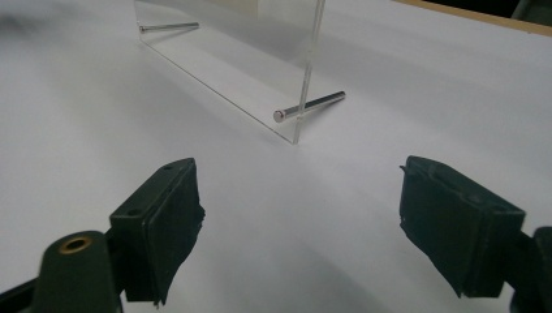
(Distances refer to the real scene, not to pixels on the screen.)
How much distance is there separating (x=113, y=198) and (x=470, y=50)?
1.096 ft

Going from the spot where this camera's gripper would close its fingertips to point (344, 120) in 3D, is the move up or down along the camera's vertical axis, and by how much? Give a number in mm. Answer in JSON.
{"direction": "up", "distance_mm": 32}

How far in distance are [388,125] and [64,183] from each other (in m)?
0.21

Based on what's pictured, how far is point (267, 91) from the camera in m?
0.23

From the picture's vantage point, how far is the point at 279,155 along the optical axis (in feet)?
0.59

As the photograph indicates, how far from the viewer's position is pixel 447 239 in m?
0.07

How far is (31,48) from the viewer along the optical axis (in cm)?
30.1

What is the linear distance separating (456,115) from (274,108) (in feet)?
0.44

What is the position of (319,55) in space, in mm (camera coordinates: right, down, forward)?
(43, -98, 276)

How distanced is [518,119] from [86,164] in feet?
0.97

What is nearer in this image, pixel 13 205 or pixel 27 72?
pixel 13 205

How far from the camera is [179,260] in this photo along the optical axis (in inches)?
3.11

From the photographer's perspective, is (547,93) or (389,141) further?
(547,93)

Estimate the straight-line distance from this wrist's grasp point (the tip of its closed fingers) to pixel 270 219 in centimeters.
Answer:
4.4

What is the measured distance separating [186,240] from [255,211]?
66 mm

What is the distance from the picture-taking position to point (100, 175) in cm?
16.9

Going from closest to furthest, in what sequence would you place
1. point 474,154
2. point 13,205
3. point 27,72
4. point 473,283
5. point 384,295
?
point 473,283 → point 384,295 → point 13,205 → point 474,154 → point 27,72

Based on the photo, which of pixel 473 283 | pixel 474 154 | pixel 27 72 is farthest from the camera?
pixel 27 72

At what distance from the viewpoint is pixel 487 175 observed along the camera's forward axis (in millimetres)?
164

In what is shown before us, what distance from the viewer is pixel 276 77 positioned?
24.7cm

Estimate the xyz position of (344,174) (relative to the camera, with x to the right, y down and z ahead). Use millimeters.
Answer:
(40, 11, 167)

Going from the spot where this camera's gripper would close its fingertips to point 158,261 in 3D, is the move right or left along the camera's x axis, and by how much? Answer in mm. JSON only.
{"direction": "left", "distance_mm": 37}

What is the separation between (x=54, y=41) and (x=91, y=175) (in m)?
0.25

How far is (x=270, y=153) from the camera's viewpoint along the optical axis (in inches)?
7.10

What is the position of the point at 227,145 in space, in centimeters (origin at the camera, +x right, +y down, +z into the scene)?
(-3.2, -0.7, 18.6)

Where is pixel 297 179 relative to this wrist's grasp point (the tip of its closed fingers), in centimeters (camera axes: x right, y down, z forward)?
(0.4, 0.7, 5.2)

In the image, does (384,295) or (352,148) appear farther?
(352,148)
